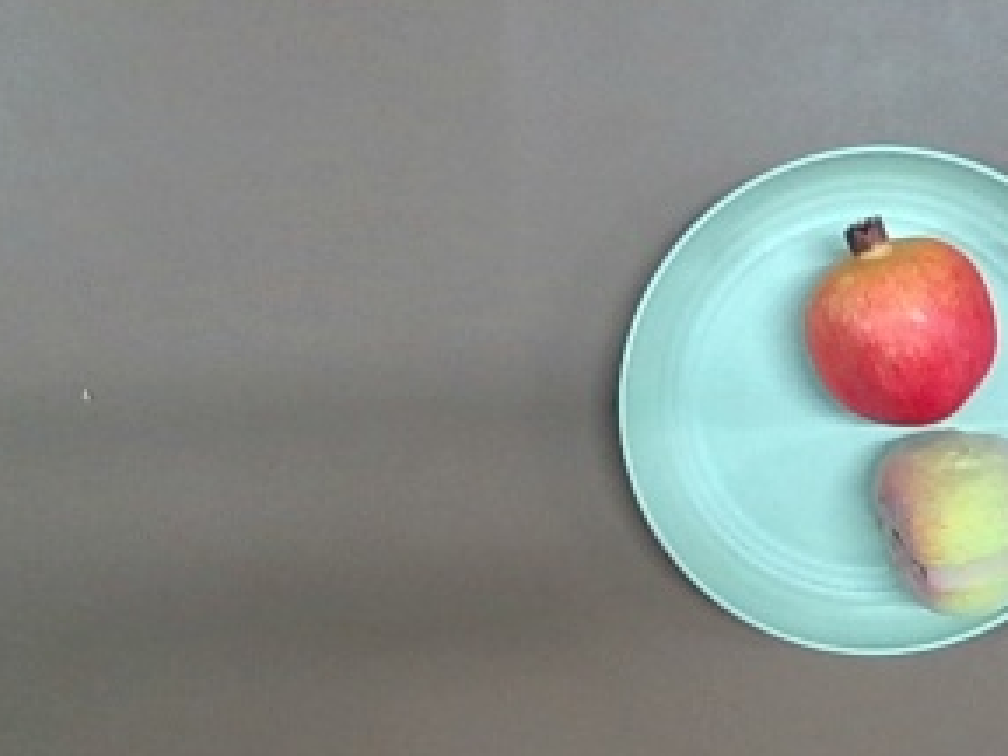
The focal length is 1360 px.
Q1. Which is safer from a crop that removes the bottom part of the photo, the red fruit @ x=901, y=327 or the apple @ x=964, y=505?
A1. The red fruit.

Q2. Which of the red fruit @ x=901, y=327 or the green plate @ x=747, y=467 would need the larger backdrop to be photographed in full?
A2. The green plate.

